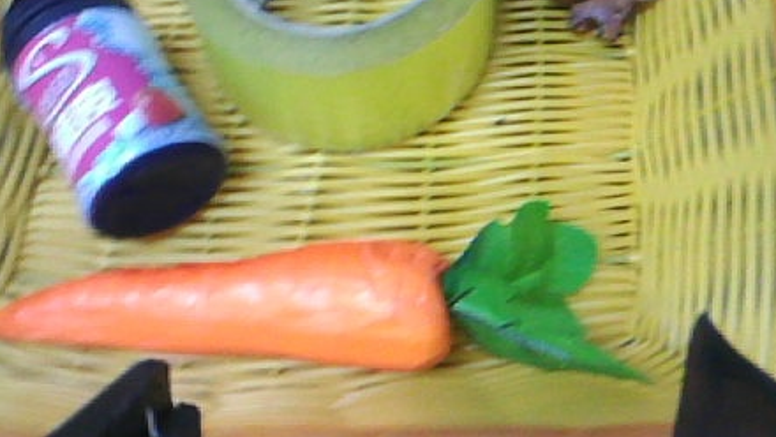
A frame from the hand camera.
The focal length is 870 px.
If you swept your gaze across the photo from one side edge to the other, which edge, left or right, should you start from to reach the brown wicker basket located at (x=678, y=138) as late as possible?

left

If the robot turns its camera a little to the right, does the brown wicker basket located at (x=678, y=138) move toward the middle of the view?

yes

